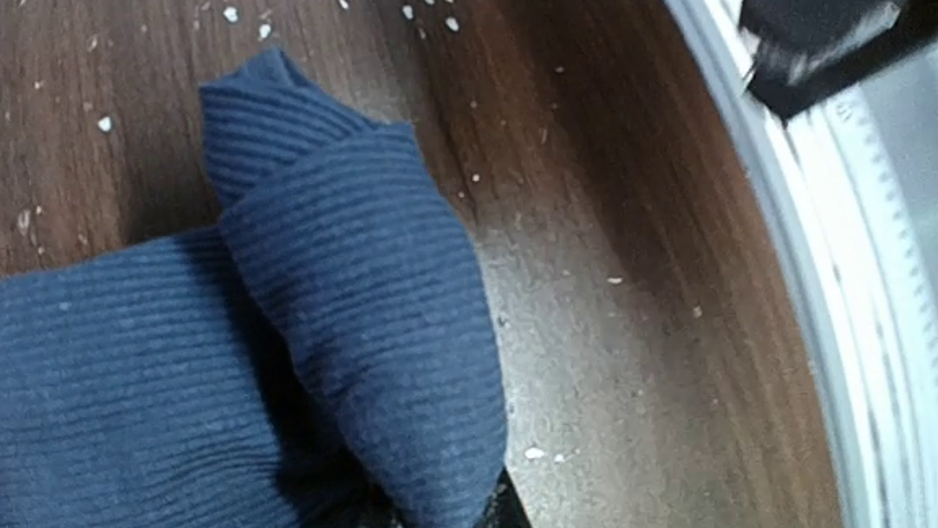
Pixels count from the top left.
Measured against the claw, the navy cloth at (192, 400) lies left.
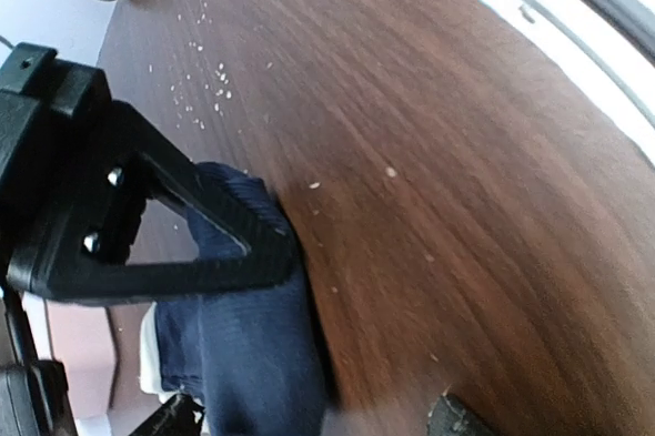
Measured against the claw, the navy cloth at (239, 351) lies left.
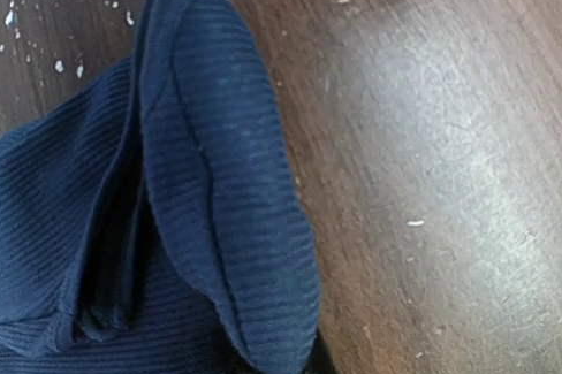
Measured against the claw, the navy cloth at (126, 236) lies left.
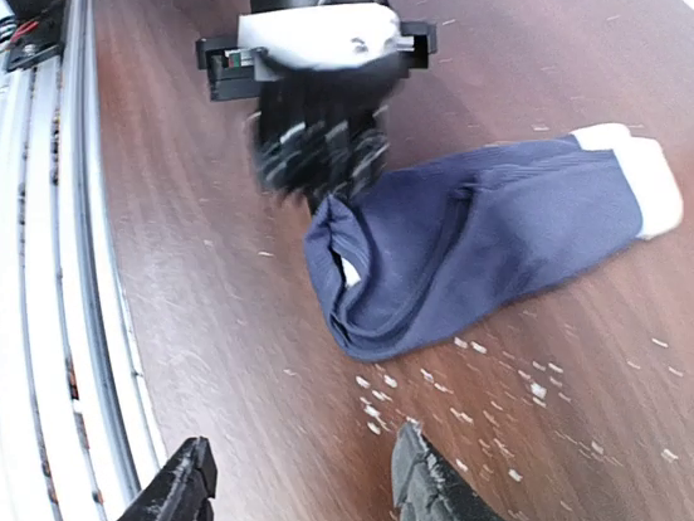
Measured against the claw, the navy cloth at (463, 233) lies right.
